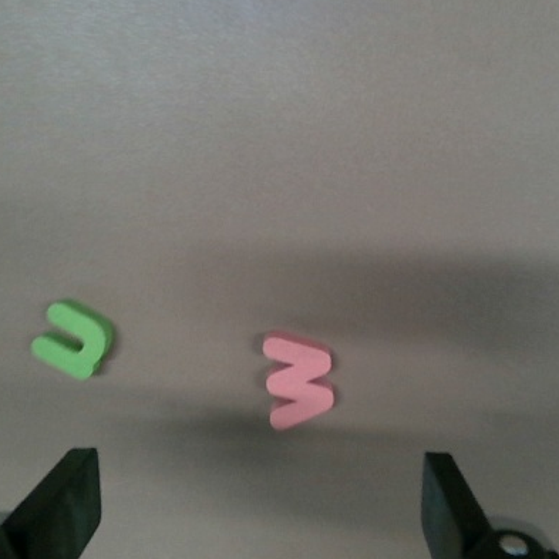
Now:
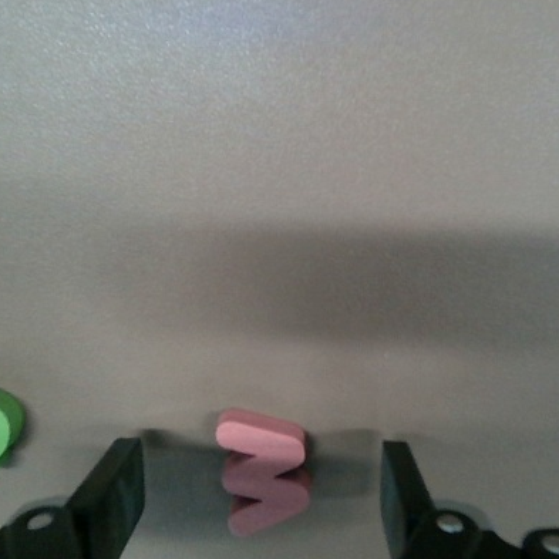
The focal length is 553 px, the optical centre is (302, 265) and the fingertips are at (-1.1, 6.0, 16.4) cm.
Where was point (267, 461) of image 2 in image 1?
[302, 370]
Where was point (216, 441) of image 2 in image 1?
[263, 353]
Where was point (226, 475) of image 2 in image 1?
[270, 380]
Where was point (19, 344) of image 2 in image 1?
[113, 277]
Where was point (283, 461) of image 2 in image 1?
[314, 370]
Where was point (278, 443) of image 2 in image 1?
[310, 356]
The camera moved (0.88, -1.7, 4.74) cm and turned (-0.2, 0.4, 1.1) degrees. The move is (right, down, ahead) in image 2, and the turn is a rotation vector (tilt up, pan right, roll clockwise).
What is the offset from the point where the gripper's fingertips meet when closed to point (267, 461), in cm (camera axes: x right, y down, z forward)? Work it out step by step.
Match in image 1: (302, 370)
Lens distortion: small
Corrected for the turn = (302, 370) rotated by (0.2, -0.4, -1.1) degrees = (300, 368)
Disparity in y = 368 − 461 = -93 px
Pixels from centre = 368 − 265 = 103 px
Depth = (focal length × move down − pixels from centre × move ahead) / disparity = (553 × (-1.7) − 103 × 4.74) / (-93) = (-940.1 − 488.22) / (-93) = -1428.32 / (-93) = 15.4 cm
Right of the camera = (x − centre x) × depth / focal length = (267 − 302) × 15.4 / 553 = -1.0 cm
Down from the camera = (y − centre y) × depth / focal length = (461 − 265) × 15.4 / 553 = 5.5 cm
From the fingertips = (right, down, depth) − fingertips = (-1.0, 5.5, 15.4) − (-1.1, 6.0, 16.4) = (0.1, -0.5, -1.0) cm
Between the fingers? yes
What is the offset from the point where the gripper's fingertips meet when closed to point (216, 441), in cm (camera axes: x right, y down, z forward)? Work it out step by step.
Match in image 1: (263, 353)
Lens distortion: small
Corrected for the turn = (263, 353) rotated by (0.2, -0.4, -1.1) degrees = (261, 352)
Disparity in y = 352 − 441 = -89 px
Pixels from centre = 352 − 265 = 87 px
Depth = (focal length × move down − pixels from centre × move ahead) / disparity = (553 × (-1.7) − 87 × 4.74) / (-89) = (-940.1 − 412.38) / (-89) = -1352.48 / (-89) = 15.2 cm
Right of the camera = (x − centre x) × depth / focal length = (216 − 302) × 15.2 / 553 = -2.4 cm
Down from the camera = (y − centre y) × depth / focal length = (441 − 265) × 15.2 / 553 = 4.8 cm
From the fingertips = (right, down, depth) − fingertips = (-2.4, 4.8, 15.2) − (-1.1, 6.0, 16.4) = (-1.3, -1.2, -1.2) cm
Between the fingers? maybe
